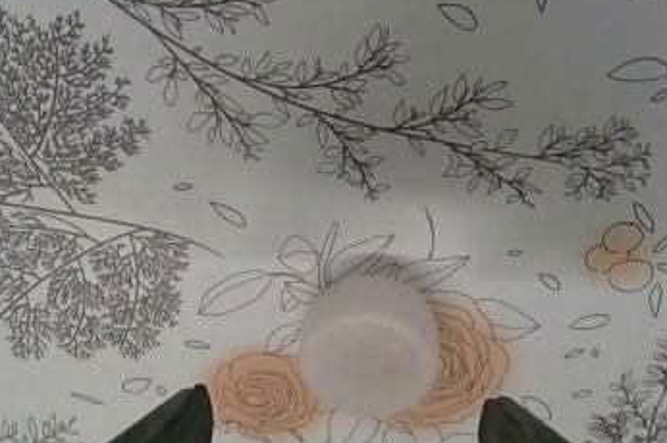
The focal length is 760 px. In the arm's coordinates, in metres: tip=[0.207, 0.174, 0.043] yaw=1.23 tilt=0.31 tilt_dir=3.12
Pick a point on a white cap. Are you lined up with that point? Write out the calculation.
White cap: pixel (369, 355)
Where the gripper would land: (357, 332)
Gap right in the image ≈ 0.003 m
Gap up in the image ≈ -0.005 m
Image right, in the arm's axes = (cos(yaw), sin(yaw)) = (cos(1.23), sin(1.23)) = (0.334, 0.942)
Image up, in the arm's axes = (-sin(yaw), cos(yaw)) = (-0.942, 0.334)
Move = gap right × image right + gap up × image up = 0.003 × (0.334, 0.942) + (-0.005) × (-0.942, 0.334) = (0.006, 0.001) m
Goal = tip + move = (0.207, 0.174) + (0.006, 0.001) = (0.213, 0.175) m
Length of the move = √(0.006² + 0.001²) = 0.006 m
Lined up (within 0.02 m)? 0.006 < 0.02, so yes
